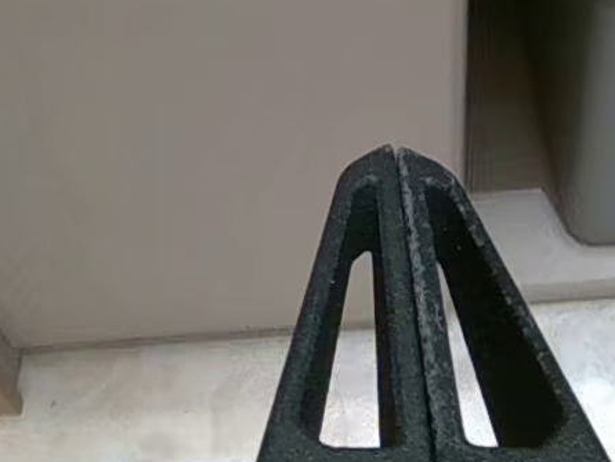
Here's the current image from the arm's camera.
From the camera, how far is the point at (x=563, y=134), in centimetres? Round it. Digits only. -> 75
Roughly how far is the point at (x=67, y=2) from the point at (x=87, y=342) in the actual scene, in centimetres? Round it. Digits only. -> 40
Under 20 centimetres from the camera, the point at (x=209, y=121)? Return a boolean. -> false
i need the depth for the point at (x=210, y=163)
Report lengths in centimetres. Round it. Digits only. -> 63
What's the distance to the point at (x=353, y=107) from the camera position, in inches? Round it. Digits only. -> 23
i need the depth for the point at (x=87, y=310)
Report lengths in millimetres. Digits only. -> 785
